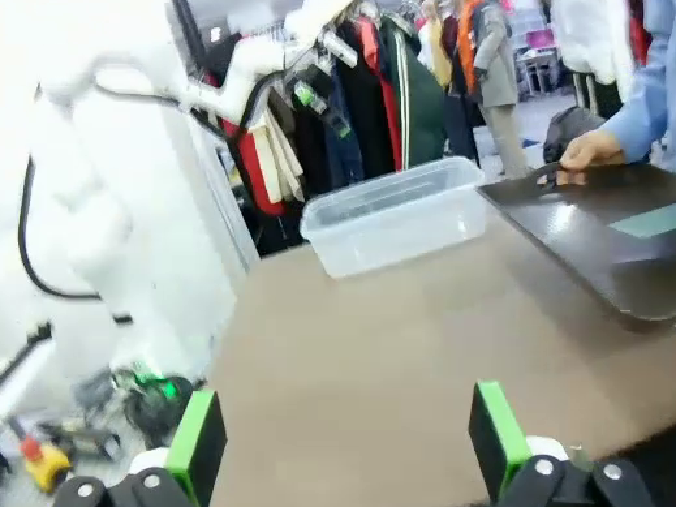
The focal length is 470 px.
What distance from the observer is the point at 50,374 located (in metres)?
1.006

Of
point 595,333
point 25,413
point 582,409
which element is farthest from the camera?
point 25,413

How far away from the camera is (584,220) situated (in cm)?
49.0

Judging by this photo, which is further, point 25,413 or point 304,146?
point 304,146

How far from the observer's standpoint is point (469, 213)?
2.479 ft

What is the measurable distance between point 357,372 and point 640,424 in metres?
0.331

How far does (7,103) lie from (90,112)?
1.476ft

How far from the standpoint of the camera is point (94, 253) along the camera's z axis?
0.811 m

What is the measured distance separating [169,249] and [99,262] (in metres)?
1.219

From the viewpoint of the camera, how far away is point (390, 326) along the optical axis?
2.078 feet

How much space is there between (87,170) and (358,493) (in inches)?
30.51

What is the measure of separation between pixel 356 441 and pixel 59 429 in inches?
28.70

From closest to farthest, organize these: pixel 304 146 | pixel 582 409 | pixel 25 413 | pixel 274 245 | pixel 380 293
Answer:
pixel 582 409, pixel 380 293, pixel 25 413, pixel 304 146, pixel 274 245

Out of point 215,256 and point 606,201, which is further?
point 215,256

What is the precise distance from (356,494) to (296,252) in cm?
68.5

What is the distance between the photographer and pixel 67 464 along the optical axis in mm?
732

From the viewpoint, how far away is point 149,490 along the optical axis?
0.089 metres

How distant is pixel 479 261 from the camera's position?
2.332ft

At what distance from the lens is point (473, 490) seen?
346mm

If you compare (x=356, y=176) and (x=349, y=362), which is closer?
(x=349, y=362)

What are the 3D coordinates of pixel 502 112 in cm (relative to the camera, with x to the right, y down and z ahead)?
(111.7, -96.3, 299.2)

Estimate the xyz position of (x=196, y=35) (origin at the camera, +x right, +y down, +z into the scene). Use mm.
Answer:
(-684, -1052, 2044)

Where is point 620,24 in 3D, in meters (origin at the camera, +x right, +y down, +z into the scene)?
(1.330, -1.090, 1.758)
